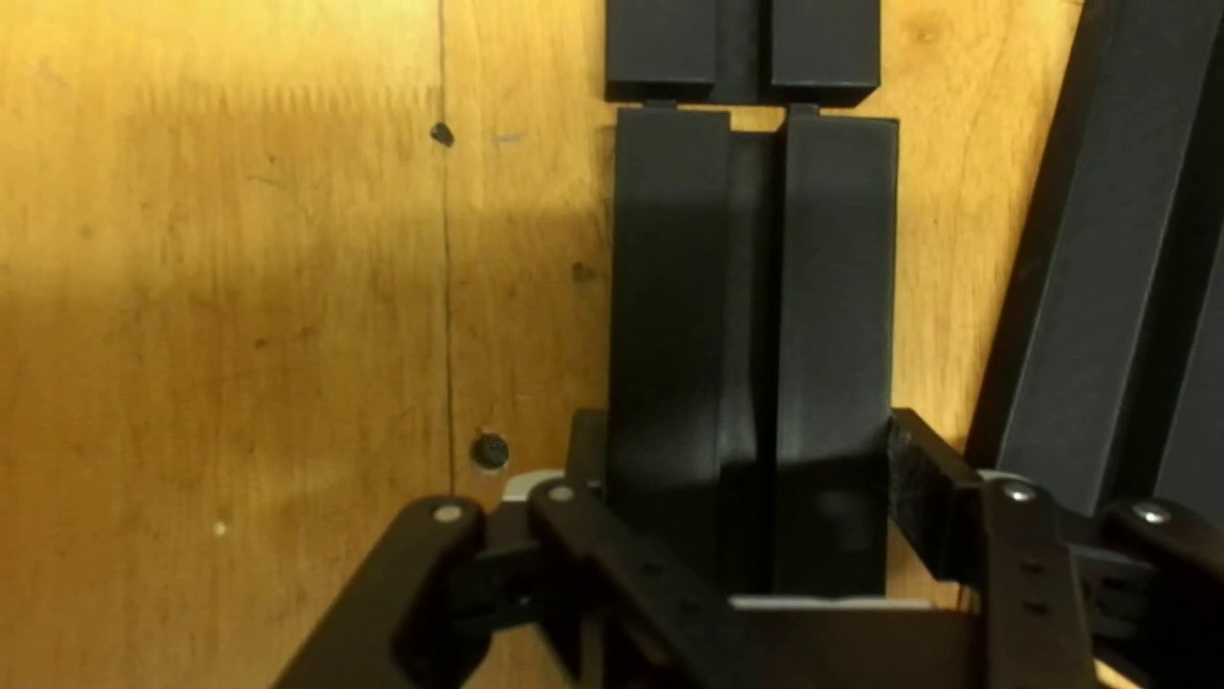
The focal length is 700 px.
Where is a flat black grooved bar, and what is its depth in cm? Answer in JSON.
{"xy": [838, 286], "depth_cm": 15.6}
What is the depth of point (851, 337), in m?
0.155
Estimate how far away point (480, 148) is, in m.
0.171
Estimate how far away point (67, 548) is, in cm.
16.3
